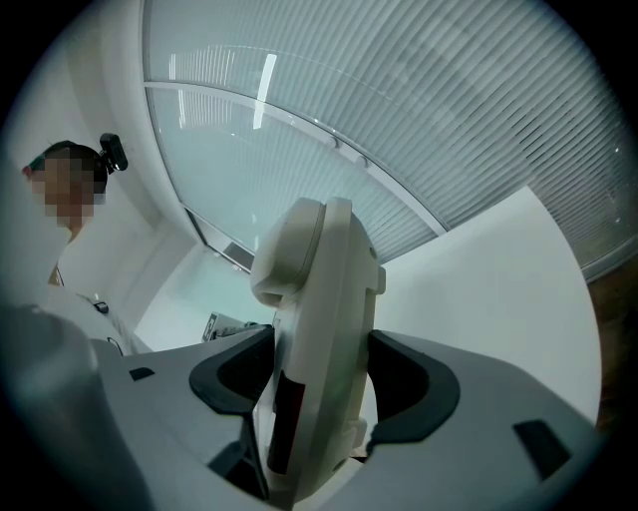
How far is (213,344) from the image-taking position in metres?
0.065

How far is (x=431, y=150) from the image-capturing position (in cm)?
27.3

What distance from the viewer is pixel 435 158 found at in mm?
282

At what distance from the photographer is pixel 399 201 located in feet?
1.373

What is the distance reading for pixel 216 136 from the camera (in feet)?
1.516

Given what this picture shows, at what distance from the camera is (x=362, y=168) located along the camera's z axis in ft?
1.262

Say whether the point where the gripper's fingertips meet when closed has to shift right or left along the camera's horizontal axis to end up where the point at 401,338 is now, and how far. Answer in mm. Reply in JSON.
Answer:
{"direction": "right", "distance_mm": 57}

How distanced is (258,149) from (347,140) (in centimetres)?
32.7

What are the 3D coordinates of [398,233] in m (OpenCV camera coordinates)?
(0.285, -0.078, 0.505)

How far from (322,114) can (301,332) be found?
0.472m

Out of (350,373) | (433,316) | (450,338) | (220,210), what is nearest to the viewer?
(350,373)

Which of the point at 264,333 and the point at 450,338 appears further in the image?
the point at 450,338

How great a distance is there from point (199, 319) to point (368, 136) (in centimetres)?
221.5

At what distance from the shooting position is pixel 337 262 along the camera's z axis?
3.24 inches

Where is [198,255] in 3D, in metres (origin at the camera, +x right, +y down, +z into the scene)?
(-1.685, 0.007, 1.780)

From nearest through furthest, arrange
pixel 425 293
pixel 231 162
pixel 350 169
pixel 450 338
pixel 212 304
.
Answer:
pixel 450 338 < pixel 425 293 < pixel 350 169 < pixel 231 162 < pixel 212 304

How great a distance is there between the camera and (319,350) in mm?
70

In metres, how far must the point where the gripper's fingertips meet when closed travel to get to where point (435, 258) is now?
0.411

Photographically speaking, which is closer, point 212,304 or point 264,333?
point 264,333

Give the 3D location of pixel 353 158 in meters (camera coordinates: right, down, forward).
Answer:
(0.095, -0.270, 0.375)

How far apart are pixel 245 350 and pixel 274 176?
60.2cm

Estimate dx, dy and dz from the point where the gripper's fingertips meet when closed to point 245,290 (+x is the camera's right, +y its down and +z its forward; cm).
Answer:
(-95.9, 42.4, 172.6)

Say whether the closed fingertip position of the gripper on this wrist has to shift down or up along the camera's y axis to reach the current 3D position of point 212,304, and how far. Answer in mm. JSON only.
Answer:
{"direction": "down", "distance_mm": 572}

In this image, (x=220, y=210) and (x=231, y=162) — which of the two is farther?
(x=220, y=210)

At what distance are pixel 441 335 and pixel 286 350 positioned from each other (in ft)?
1.070

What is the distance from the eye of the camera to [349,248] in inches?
3.45

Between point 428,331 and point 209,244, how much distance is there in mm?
2416
